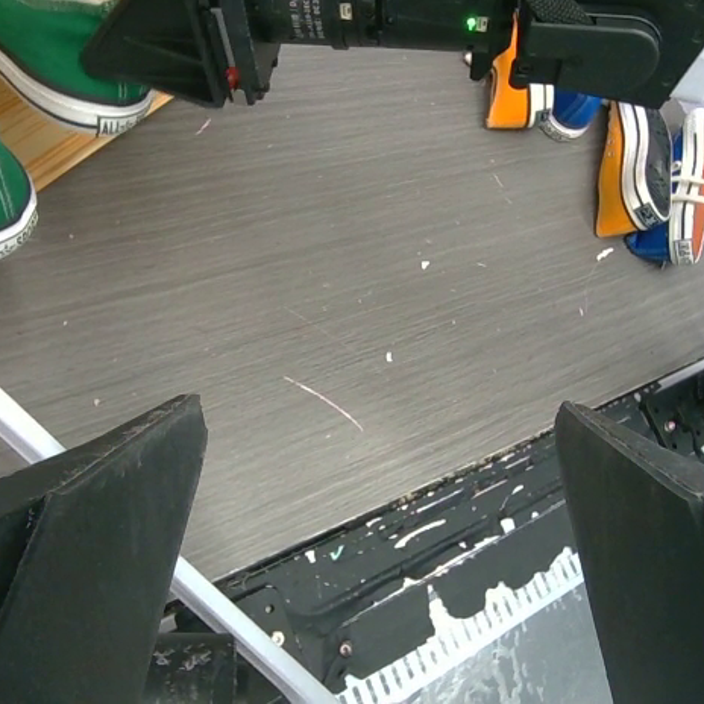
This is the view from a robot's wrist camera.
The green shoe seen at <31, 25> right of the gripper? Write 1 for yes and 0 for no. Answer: 0
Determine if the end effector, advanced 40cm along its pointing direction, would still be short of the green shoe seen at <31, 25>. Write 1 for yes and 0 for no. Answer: 0
